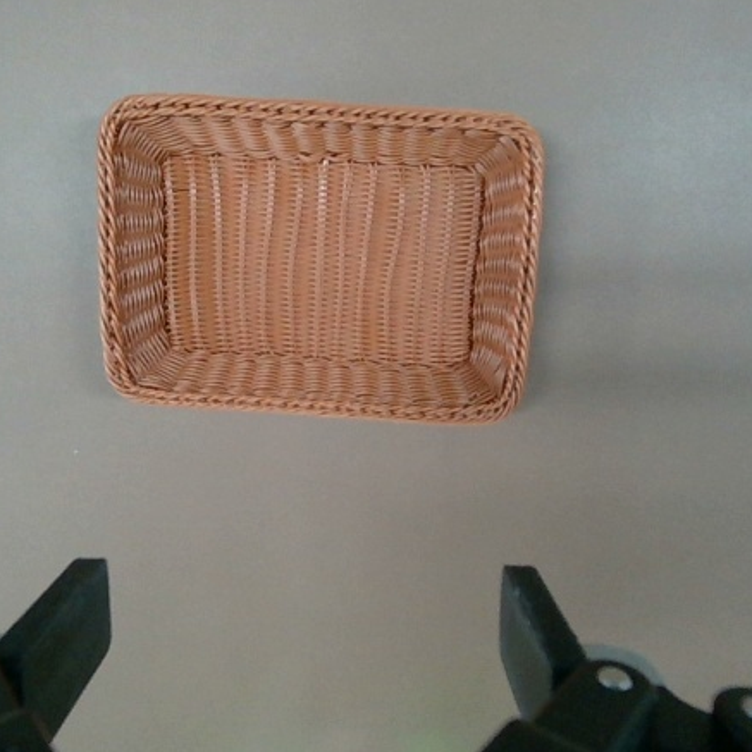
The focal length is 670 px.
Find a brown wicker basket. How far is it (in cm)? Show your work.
Pixel: (314, 257)
Edge pixels: (100, 244), (536, 271)
Span in pixels = sqrt((536 - 100)**2 + (271 - 244)**2) = 437 px
Physical span ~ 34.5 cm
Distance from the camera = focal length * physical span / span in pixels = 670 * 34.5 / 437 = 52.9 cm
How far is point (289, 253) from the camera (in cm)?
58.6
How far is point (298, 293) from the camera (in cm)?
59.2
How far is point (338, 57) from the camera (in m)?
0.555
